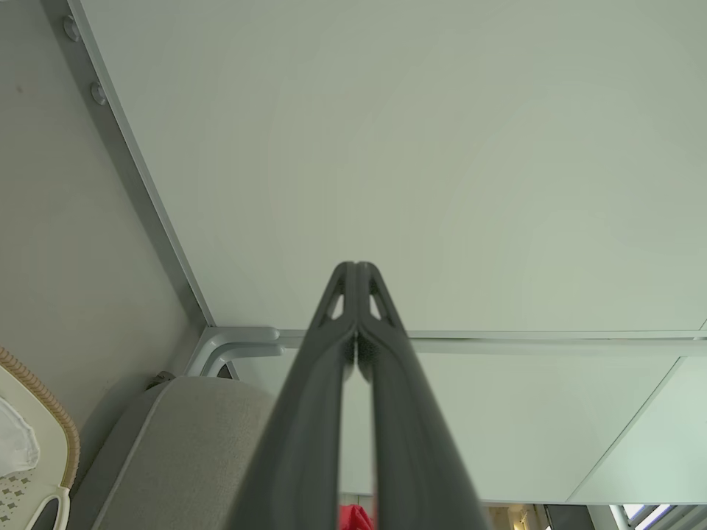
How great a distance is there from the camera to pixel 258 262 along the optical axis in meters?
0.766

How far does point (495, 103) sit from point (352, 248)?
35.7cm

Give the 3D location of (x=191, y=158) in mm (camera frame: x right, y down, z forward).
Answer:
(-286, -188, 620)

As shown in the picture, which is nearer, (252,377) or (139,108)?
(139,108)

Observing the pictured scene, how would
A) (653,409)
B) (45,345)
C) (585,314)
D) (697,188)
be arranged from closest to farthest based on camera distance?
(45,345), (697,188), (585,314), (653,409)

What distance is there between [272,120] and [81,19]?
1.017 feet

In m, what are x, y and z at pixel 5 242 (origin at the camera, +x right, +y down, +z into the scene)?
(-0.473, -0.030, 0.460)

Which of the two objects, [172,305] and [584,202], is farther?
[172,305]

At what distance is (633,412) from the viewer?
1.015 metres

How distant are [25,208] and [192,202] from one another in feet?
0.835

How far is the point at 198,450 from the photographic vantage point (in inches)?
21.75

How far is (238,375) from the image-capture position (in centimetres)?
104.4

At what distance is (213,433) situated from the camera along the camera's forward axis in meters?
0.573

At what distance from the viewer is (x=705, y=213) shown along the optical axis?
0.611 meters

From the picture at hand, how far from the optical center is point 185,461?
1.768 ft

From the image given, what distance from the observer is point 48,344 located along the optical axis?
0.529 metres

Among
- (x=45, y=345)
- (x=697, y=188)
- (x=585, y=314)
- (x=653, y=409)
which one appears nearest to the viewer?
(x=45, y=345)

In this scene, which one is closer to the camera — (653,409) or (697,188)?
(697,188)

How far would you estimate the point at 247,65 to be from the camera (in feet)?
1.701

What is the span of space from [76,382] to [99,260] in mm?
210

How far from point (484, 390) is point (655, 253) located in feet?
1.740

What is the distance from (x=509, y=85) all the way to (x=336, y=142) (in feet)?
0.892

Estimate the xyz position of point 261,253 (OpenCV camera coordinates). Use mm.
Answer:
(-192, -24, 749)
